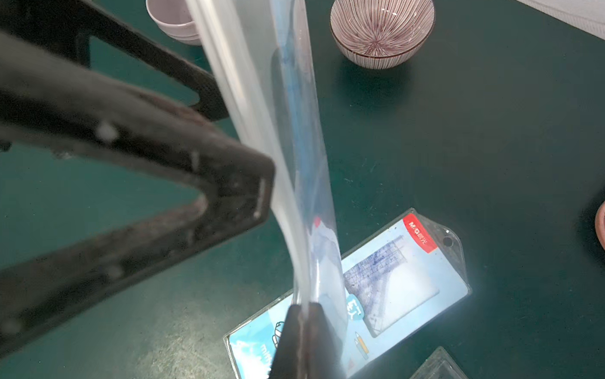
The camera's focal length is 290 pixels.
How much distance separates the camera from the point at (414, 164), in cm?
32.1 cm

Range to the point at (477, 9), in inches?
14.4 in

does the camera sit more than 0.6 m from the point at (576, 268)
nope

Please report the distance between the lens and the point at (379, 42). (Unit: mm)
354 mm

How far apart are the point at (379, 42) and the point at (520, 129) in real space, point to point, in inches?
7.3 in

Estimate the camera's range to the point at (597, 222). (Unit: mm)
273 mm

